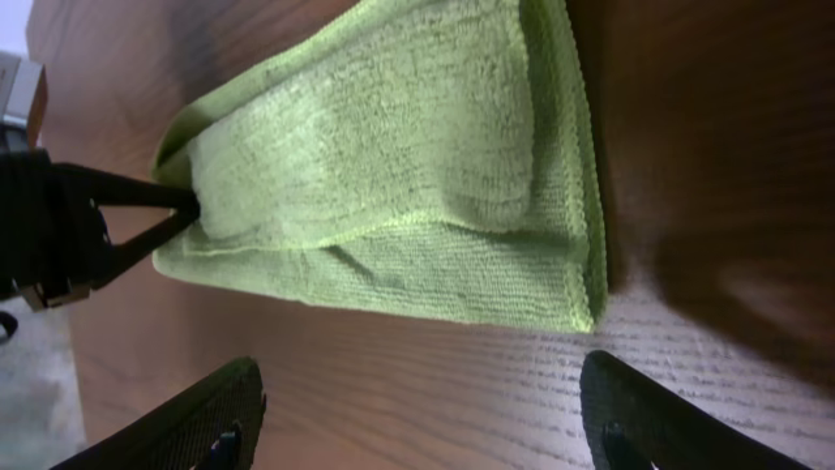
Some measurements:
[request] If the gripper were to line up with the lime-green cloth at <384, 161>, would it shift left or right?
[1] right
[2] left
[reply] 2
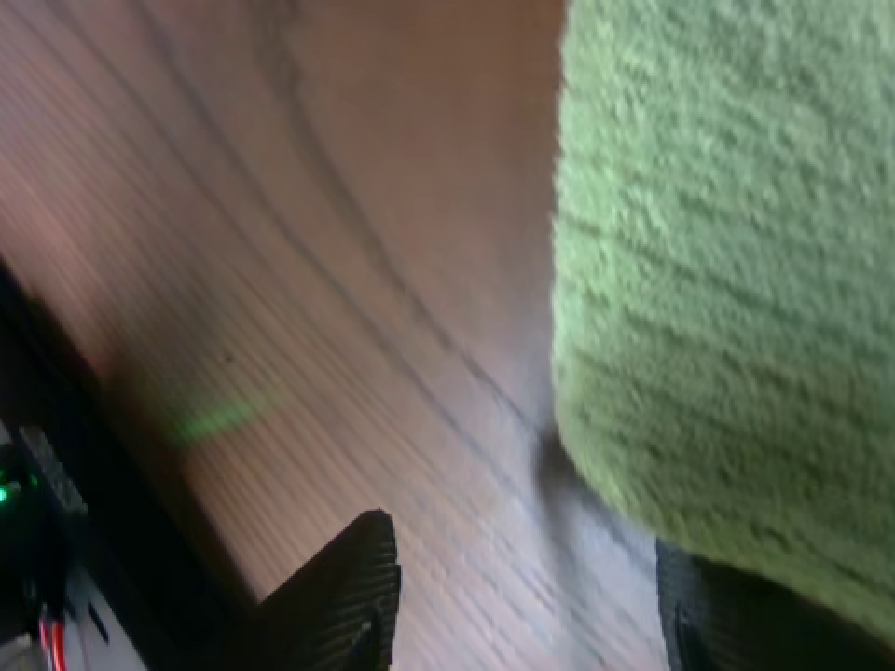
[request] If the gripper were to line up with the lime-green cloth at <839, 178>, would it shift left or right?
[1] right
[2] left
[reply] 1
